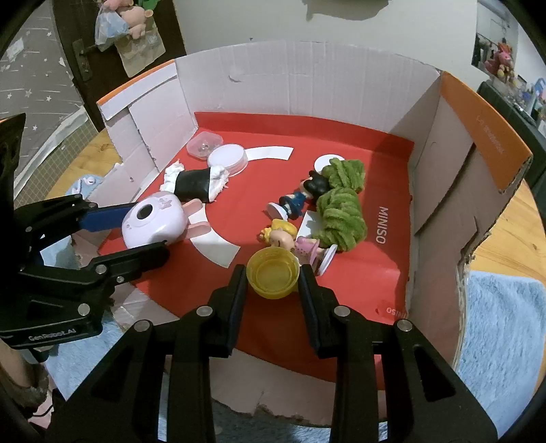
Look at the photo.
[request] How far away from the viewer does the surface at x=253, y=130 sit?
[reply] Around 22.9 cm.
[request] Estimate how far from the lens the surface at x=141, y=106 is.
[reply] Roughly 16.6 cm from the viewpoint.
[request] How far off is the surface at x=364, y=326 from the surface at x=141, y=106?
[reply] Around 25.2 cm.
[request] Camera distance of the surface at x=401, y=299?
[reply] Somewhere near 10.8 cm.
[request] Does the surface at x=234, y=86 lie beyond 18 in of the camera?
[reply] nope
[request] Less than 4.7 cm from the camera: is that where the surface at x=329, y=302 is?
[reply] nope
